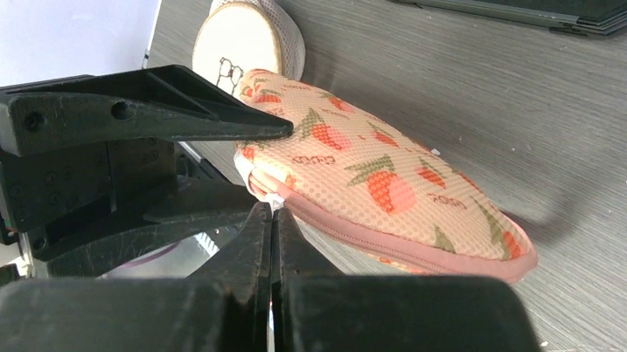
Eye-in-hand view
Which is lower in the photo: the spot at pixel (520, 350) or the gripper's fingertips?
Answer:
The spot at pixel (520, 350).
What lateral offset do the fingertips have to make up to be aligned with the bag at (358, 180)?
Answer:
39 millimeters right.
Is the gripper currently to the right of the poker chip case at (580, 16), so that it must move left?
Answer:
No.
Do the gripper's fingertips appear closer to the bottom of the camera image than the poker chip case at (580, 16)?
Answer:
Yes.
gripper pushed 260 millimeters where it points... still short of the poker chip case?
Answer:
No.
